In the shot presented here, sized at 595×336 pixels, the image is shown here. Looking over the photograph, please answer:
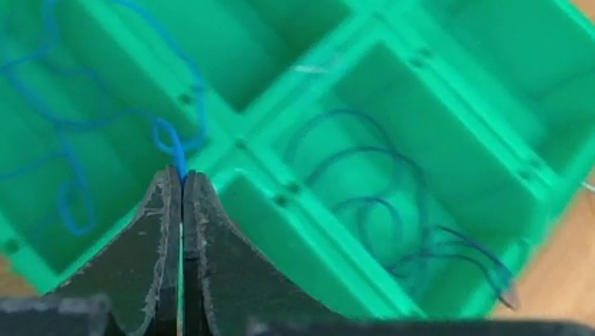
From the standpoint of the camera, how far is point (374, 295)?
331mm

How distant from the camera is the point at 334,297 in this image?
13.45 inches

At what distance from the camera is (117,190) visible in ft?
1.198

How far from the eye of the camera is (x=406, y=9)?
1.244 feet

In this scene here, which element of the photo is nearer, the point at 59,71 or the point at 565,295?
the point at 59,71

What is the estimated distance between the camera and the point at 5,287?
1.087 ft

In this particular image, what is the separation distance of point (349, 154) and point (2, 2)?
0.242 m

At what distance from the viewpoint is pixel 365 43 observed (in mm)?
361

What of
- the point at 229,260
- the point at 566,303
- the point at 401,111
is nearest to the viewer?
the point at 229,260

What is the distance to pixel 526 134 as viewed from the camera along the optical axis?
0.493 metres

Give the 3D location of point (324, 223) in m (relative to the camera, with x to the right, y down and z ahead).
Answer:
(0.012, 0.028, 0.327)

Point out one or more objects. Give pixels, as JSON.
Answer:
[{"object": "blue cable", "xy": [62, 194]}]

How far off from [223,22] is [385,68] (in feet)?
0.374

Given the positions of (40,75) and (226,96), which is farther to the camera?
(226,96)

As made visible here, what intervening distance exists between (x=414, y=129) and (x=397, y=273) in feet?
0.302

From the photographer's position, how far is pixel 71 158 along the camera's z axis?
0.359 m

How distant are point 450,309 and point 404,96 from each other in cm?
12.8

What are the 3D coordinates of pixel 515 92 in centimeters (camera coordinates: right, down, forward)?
(16.0, -5.8, 49.6)
